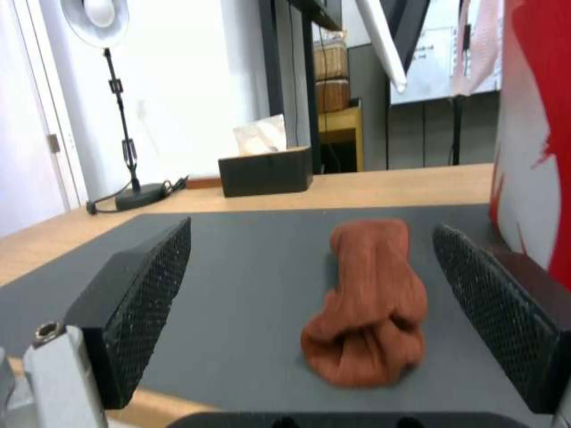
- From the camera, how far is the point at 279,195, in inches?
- 28.7 in
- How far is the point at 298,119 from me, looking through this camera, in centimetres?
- 119.1 cm
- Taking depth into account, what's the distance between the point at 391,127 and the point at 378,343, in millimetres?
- 2674 mm
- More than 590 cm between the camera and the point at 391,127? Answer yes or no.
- no
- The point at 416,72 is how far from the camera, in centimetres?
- 209.3 cm
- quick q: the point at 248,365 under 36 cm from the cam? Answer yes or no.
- yes
